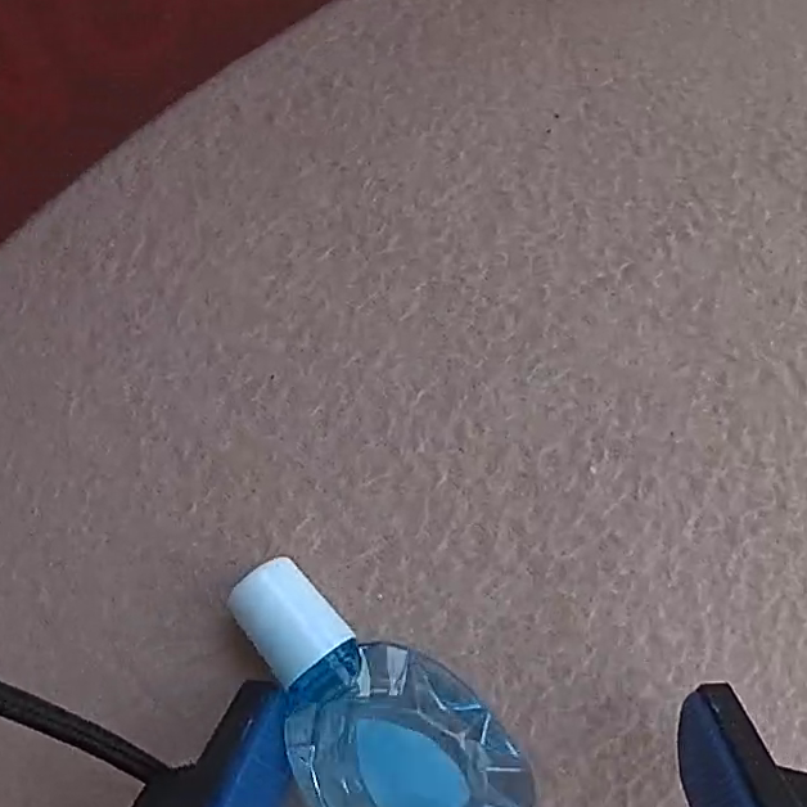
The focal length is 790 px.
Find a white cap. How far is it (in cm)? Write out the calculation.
Pixel: (275, 600)
Edges: (253, 641), (319, 592)
Span in the image = √((319 − 253)² + (641 − 592)²) = 82 px
Actual span ≈ 1.3 cm
Depth = focal length × actual span ÷ span in the image = 790 × 1.3 ÷ 82 = 12.5 cm
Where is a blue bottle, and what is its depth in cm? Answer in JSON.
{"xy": [411, 775], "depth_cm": 10.8}
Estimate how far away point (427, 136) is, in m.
0.148
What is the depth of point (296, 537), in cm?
13.0
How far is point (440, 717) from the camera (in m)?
0.112
